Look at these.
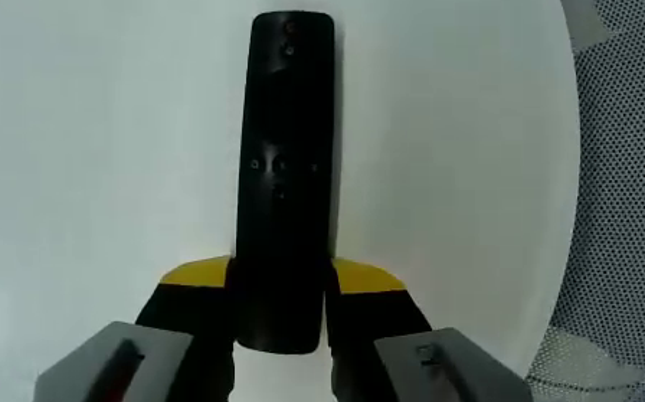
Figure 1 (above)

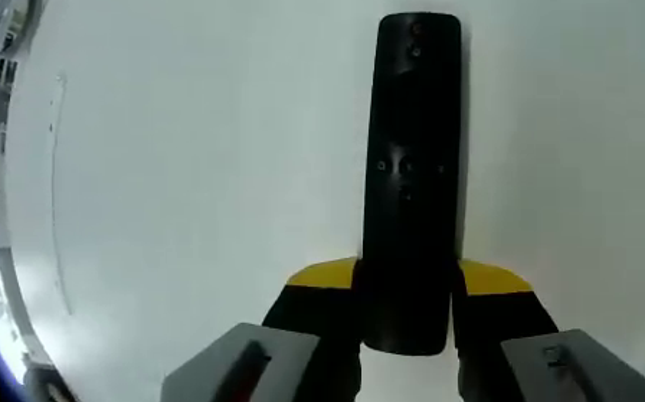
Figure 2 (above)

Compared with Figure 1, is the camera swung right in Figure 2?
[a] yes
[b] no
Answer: b
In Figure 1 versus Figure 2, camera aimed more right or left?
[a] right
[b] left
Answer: a
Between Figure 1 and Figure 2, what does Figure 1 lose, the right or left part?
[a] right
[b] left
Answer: b
